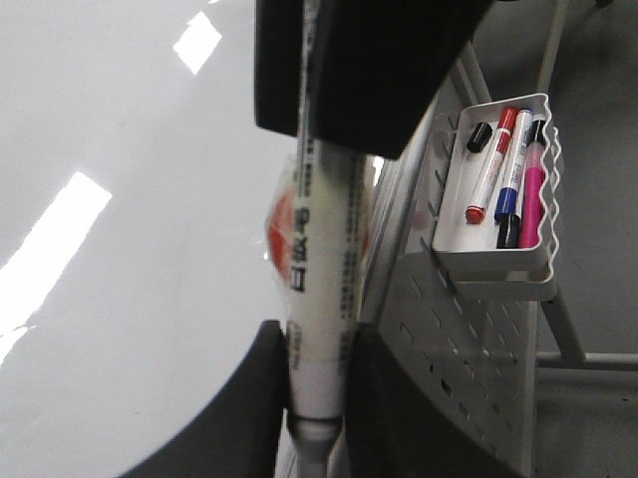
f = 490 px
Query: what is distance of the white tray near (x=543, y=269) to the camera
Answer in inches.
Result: 16.5 in.
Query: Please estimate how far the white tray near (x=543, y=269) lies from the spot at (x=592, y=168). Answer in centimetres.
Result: 114.1 cm.
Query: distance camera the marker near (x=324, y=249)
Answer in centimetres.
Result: 10.4 cm.
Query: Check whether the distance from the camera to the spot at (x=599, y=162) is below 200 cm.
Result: Yes.
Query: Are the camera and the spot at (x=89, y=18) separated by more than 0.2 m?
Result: Yes.
